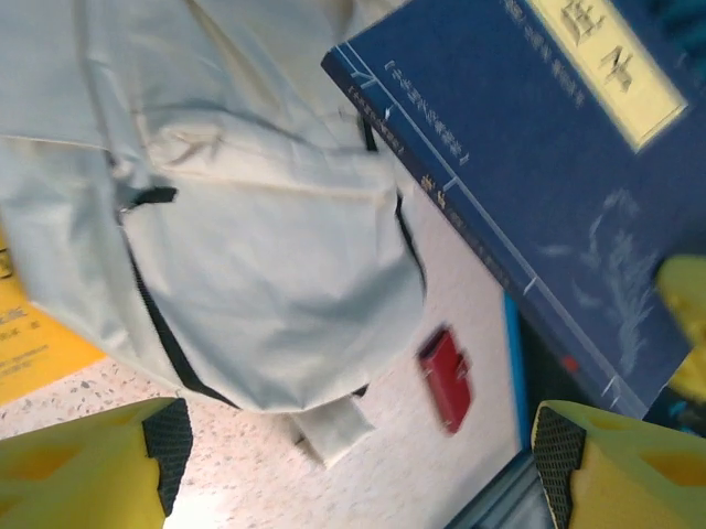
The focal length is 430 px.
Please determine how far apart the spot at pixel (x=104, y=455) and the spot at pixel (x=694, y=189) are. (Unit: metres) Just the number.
0.23

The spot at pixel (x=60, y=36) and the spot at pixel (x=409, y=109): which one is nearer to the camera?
spot at pixel (x=409, y=109)

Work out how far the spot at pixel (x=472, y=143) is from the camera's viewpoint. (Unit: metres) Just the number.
0.16

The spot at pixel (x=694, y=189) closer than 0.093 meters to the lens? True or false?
false

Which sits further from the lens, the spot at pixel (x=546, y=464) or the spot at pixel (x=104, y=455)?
spot at pixel (x=546, y=464)

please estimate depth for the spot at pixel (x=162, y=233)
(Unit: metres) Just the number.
0.26

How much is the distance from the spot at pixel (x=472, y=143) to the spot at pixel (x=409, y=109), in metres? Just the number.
0.03

